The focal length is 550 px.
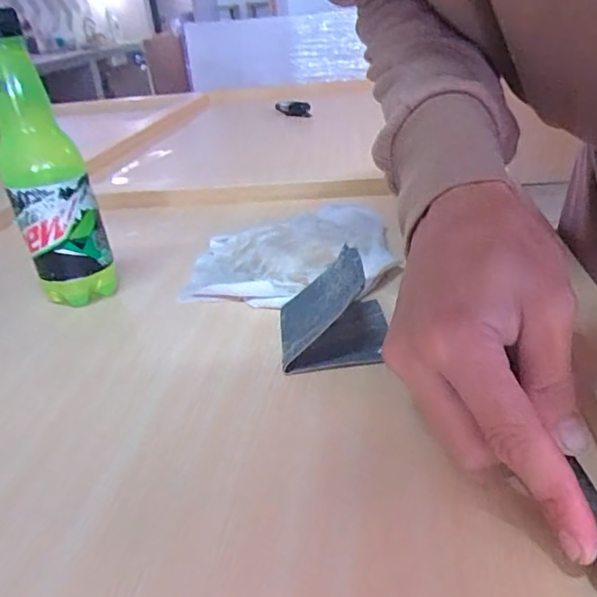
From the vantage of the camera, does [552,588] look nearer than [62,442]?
Yes

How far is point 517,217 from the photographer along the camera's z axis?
0.780 feet

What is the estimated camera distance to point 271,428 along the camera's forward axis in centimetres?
28.7

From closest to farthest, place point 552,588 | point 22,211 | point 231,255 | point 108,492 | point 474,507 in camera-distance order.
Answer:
point 552,588
point 474,507
point 108,492
point 22,211
point 231,255

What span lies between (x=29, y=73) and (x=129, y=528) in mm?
315

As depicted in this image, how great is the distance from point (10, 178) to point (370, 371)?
0.290 m

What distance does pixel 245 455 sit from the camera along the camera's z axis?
27.3cm

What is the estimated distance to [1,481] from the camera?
278mm

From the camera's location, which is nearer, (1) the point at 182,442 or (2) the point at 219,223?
(1) the point at 182,442

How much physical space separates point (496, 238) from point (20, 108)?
1.090 ft

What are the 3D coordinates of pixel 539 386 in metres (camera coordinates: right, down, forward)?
(0.099, 0.036, 0.219)

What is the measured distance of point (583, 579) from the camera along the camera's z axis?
0.193 metres

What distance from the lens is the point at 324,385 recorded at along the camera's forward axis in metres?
0.313

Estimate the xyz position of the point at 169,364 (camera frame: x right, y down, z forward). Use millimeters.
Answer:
(-81, 42, 352)

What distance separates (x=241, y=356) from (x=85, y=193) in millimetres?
177

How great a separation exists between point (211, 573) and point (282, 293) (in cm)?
22.9

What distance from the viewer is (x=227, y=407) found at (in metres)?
0.306

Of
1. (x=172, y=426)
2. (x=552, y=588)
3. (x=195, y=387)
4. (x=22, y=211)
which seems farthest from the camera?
(x=22, y=211)

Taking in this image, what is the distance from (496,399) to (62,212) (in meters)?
0.330

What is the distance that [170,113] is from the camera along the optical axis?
1.252 metres

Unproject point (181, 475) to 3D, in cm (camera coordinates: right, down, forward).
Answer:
(-5.6, 8.5, 26.4)

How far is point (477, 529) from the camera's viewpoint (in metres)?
0.216

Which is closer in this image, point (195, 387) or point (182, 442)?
point (182, 442)
